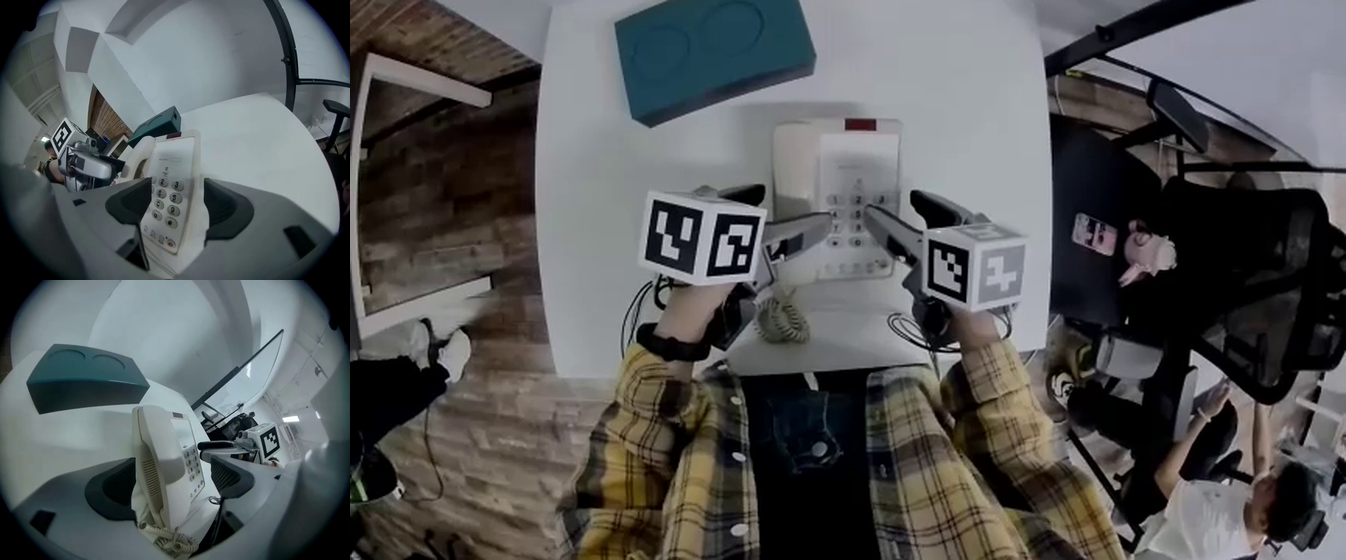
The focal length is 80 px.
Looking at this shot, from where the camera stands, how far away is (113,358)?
5.89 inches

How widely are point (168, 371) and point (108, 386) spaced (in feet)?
1.79

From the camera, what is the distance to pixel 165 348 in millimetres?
415

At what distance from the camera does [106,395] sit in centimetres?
13.0

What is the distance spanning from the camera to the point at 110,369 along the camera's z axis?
12.5cm

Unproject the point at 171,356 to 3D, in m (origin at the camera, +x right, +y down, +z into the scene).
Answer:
(-0.024, -0.412, 0.477)

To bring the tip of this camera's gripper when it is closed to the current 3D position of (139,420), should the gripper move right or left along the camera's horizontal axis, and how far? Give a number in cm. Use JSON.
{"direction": "left", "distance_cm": 5.5}

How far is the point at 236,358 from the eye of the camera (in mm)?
639

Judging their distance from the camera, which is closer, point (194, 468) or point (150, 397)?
point (194, 468)

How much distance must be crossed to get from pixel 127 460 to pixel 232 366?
1151 mm

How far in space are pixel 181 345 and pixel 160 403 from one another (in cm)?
43.1

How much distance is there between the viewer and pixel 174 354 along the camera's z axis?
466 millimetres

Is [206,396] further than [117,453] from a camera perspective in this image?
Yes

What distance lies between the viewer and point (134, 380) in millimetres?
161

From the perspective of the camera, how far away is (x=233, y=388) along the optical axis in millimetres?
543

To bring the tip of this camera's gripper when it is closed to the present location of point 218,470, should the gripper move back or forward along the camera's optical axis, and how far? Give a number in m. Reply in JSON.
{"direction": "back", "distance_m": 0.047}

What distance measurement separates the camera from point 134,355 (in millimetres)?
375

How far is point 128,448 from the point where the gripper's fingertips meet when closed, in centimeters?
10.2

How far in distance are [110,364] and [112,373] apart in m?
0.04

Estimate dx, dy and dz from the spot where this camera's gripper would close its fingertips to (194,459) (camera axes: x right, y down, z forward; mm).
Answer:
(40, 43, 71)

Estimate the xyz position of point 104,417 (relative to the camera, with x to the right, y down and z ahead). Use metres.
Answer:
(-0.143, -0.003, 0.139)

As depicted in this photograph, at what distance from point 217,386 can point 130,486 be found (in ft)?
1.84

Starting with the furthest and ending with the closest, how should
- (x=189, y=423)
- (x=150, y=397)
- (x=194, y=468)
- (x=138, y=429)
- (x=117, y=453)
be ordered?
(x=150, y=397)
(x=189, y=423)
(x=194, y=468)
(x=117, y=453)
(x=138, y=429)

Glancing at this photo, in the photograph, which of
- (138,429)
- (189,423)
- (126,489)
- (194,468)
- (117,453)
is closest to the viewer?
(126,489)

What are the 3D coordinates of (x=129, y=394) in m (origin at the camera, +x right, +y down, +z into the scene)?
(-0.103, -0.055, 0.173)

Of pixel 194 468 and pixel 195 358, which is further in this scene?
pixel 195 358

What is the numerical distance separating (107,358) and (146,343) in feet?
1.15
